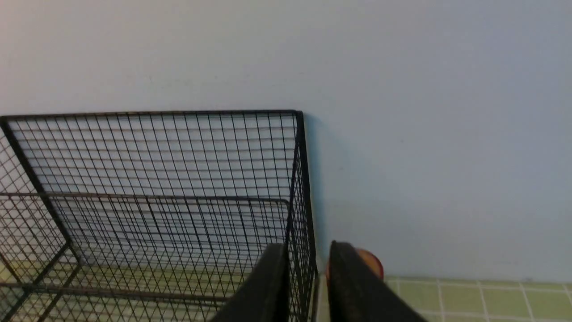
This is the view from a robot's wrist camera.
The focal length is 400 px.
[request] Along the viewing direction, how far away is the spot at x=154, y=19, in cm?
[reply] about 38.1 cm
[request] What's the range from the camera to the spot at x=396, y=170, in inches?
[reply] about 17.3 in
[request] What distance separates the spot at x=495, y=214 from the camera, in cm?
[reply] about 45.2 cm
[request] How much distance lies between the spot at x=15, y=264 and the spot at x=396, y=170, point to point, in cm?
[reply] about 59.3 cm
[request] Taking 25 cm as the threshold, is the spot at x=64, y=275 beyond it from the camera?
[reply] yes
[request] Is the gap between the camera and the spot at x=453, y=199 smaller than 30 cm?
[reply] no
